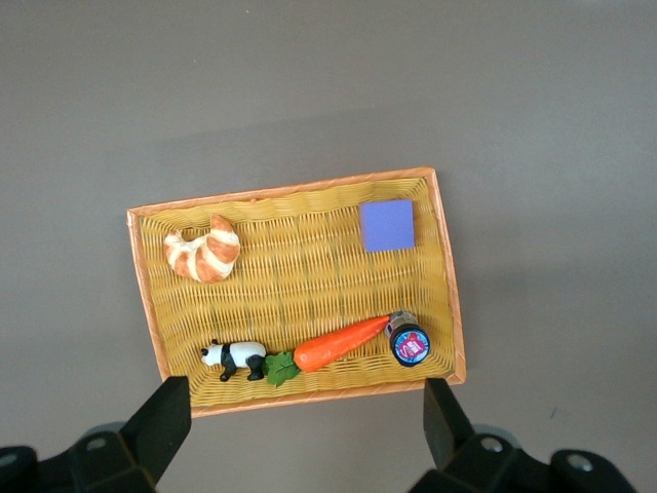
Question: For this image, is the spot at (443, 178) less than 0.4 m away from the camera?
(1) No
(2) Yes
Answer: (1) No

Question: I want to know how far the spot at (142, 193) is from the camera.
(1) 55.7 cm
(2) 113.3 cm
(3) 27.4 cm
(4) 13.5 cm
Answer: (1) 55.7 cm

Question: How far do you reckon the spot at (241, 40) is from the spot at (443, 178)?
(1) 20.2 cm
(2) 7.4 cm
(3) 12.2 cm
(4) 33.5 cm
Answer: (4) 33.5 cm

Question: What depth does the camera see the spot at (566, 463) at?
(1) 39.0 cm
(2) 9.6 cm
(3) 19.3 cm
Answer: (2) 9.6 cm

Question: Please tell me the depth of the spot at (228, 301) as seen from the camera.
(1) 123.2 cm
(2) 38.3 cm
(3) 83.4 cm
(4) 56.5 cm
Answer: (4) 56.5 cm

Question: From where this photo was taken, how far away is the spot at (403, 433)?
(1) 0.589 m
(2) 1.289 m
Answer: (1) 0.589 m

